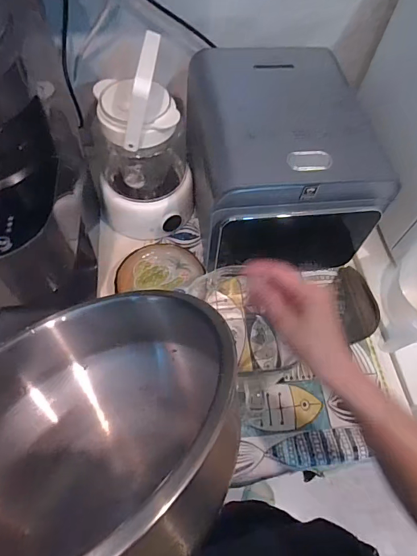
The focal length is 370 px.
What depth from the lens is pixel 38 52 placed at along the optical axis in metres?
0.501

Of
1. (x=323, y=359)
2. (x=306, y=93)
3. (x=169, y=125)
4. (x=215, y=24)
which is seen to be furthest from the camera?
(x=215, y=24)

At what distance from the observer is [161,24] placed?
62.3 centimetres

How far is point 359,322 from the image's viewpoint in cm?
62.4

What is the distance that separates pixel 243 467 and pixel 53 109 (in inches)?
22.58

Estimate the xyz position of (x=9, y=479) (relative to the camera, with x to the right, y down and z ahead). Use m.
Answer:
(-0.156, 0.158, 0.296)

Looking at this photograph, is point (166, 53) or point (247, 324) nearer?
point (247, 324)

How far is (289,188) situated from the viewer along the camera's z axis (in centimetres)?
49.7

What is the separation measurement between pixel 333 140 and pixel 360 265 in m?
0.252

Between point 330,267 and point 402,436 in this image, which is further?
point 330,267

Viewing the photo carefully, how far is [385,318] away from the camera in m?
0.626

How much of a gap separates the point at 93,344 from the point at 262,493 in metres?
1.073

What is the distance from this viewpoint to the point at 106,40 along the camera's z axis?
62.5 centimetres

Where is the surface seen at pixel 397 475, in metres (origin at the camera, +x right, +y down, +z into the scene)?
(0.173, 0.181, 0.344)

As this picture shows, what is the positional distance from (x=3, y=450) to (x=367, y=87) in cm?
77.3

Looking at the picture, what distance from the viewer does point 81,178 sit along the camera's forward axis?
63.5 cm

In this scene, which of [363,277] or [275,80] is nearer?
[275,80]

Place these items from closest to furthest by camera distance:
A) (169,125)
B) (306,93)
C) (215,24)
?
(169,125), (306,93), (215,24)

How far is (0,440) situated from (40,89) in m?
0.453

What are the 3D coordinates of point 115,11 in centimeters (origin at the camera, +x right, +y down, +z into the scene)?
(-15.0, -42.8, 60.2)

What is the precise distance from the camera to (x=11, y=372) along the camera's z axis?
31.7 cm

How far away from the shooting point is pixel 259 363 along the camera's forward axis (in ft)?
1.891

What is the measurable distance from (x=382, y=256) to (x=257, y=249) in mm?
222
